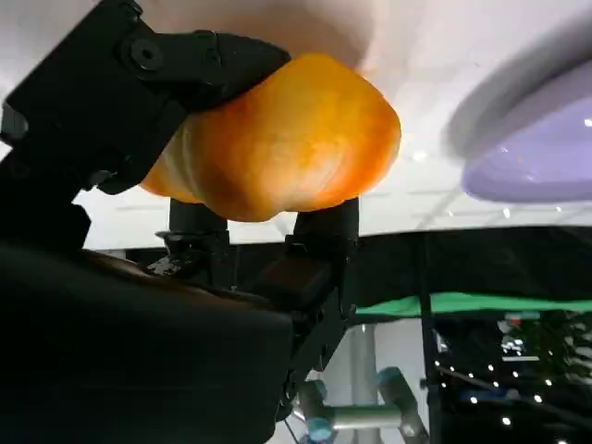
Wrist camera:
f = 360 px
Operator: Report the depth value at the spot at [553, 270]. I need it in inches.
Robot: 30.6
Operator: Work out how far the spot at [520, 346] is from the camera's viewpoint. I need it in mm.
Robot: 3492
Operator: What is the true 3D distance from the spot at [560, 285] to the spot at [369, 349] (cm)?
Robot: 76.2
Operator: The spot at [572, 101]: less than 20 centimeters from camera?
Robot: Yes.
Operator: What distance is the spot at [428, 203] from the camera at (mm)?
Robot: 357
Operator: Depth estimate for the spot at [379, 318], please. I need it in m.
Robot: 1.050
